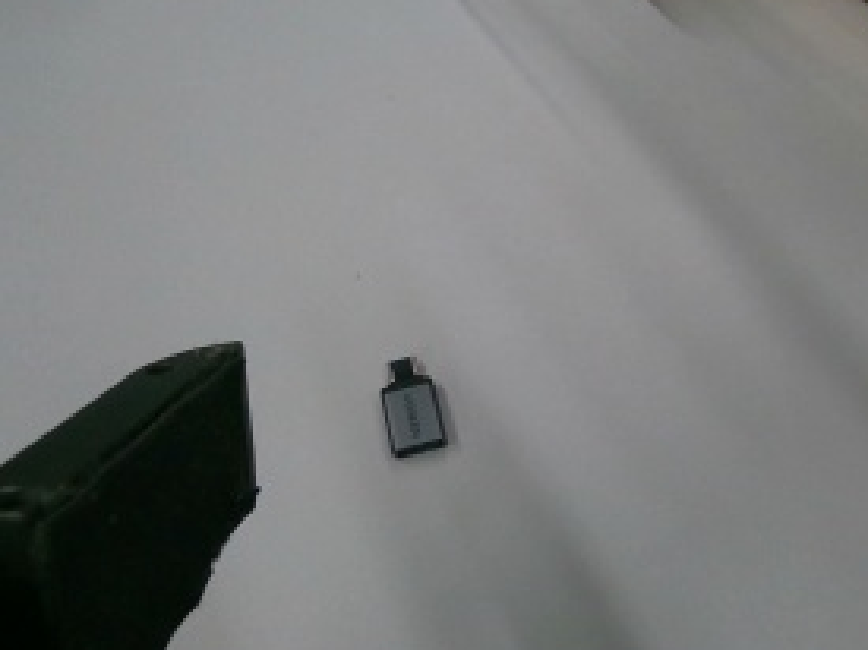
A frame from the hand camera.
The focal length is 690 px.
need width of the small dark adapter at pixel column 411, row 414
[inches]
Approx. 0.6 inches
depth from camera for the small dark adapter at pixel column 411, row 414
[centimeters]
Approx. 18.1 centimeters
